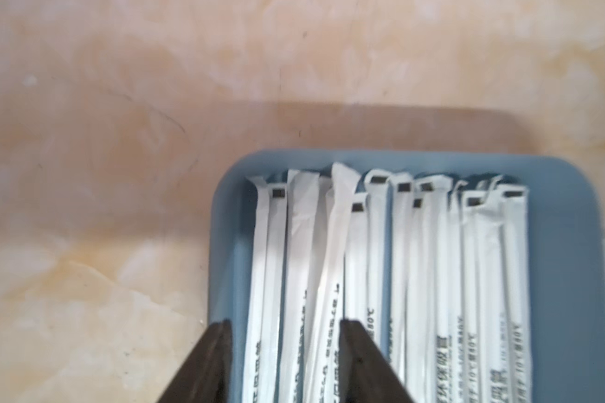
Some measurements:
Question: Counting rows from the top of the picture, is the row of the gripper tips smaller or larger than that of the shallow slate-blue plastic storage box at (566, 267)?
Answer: larger

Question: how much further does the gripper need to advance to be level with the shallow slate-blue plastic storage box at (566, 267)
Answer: 57 millimetres

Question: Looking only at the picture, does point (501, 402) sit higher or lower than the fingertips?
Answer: lower

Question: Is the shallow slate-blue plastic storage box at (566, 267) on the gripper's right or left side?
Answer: right

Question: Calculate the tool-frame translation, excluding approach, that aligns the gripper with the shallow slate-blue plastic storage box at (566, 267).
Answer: right 146 millimetres, down 29 millimetres

